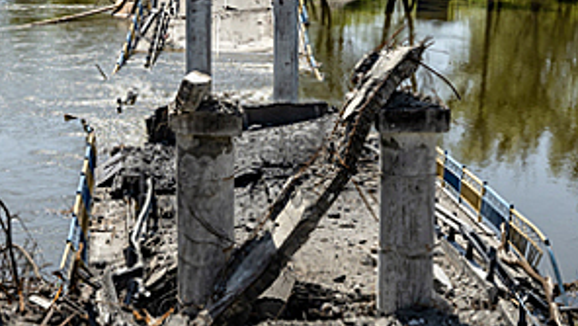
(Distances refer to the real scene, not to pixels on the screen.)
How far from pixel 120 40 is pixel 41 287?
28.4 m

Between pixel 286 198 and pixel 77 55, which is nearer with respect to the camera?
pixel 286 198

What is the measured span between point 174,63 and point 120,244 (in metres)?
21.4

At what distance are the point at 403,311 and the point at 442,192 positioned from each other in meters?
7.37

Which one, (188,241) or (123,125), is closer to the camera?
(188,241)

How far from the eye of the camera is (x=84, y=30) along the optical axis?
139ft

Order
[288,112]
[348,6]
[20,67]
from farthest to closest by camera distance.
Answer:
[348,6], [20,67], [288,112]

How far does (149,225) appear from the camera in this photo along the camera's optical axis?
15984 millimetres

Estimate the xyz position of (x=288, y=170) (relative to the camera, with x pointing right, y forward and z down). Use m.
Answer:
(-0.02, 18.99, 0.15)

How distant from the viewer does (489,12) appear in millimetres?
49218

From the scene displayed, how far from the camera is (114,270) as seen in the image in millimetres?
13496

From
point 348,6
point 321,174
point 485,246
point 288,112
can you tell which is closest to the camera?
point 321,174

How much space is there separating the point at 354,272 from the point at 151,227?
393cm

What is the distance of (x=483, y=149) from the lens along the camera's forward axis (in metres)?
25.8

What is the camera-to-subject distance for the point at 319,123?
21410 mm

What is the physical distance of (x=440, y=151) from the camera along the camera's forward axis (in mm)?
19439

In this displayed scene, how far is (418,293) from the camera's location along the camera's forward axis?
1146 cm

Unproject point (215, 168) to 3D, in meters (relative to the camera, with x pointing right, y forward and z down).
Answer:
(-0.84, 11.13, 0.07)

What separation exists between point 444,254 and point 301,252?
2.06 metres

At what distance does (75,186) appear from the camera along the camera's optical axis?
22760mm

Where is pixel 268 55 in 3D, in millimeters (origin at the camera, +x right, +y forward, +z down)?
(-682, 32118, -3560)

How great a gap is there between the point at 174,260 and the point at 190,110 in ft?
9.61

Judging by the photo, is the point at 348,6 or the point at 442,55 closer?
the point at 442,55
